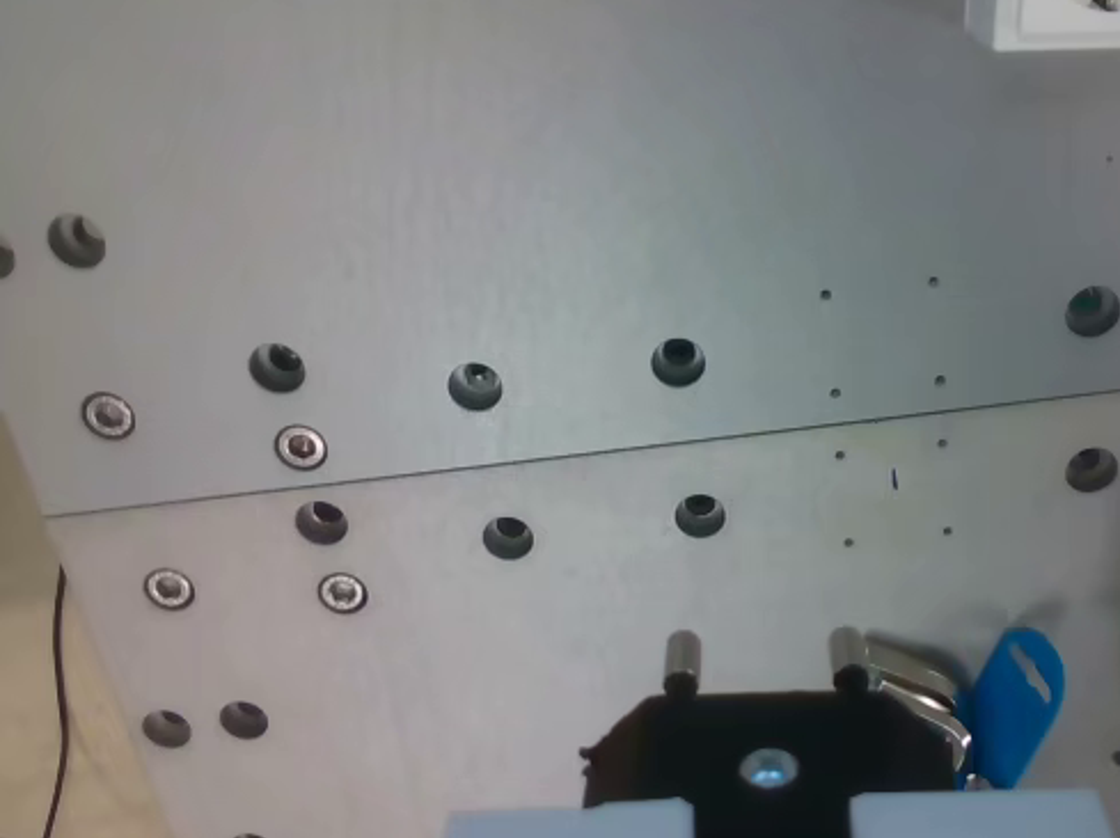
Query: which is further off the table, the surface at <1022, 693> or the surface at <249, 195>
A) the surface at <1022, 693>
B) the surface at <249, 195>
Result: A
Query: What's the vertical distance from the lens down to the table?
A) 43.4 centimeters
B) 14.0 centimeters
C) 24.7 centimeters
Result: A
